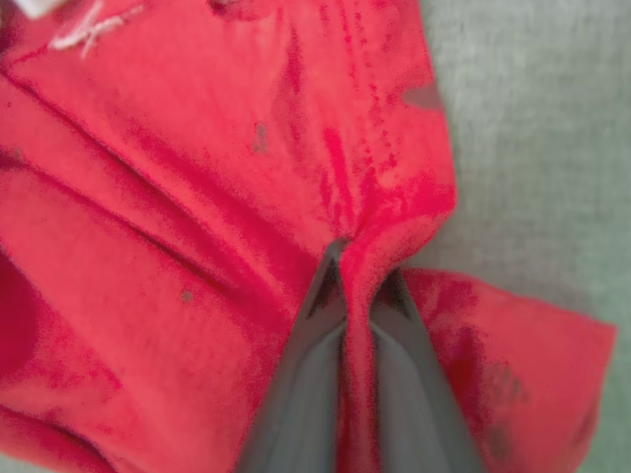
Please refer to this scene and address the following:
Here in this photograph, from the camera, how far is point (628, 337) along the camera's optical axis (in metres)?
0.089

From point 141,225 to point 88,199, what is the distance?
1.7 centimetres

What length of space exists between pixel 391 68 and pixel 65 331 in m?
0.111

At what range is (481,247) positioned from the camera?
0.308 ft

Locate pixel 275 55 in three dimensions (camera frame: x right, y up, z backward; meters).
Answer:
(-0.009, 0.041, -0.098)

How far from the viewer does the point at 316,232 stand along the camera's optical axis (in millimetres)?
103

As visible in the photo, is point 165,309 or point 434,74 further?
point 165,309

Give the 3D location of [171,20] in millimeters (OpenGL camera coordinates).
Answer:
(-34, 52, -104)

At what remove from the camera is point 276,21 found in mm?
97

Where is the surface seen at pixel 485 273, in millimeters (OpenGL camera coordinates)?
(38, -8, -95)

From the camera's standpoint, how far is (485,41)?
8.7 cm

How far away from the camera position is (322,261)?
9.5 cm

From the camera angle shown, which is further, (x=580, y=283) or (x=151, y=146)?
(x=151, y=146)

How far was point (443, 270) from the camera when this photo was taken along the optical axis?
9.7 cm

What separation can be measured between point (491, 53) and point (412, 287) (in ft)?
0.175

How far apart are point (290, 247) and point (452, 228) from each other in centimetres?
3.8

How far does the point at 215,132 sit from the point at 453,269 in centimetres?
6.5

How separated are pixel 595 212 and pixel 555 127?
0.79 inches

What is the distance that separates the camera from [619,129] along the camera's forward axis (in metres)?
0.082

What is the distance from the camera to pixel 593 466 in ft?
0.318
